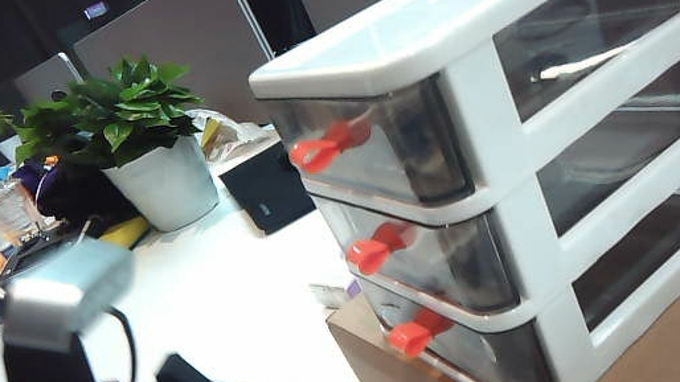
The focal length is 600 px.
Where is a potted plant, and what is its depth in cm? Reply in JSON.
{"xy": [125, 126], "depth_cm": 88.2}
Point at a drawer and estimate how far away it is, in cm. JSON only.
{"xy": [454, 262], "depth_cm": 22.5}
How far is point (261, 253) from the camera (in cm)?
77.9
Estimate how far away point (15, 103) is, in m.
3.26
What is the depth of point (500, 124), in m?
0.20
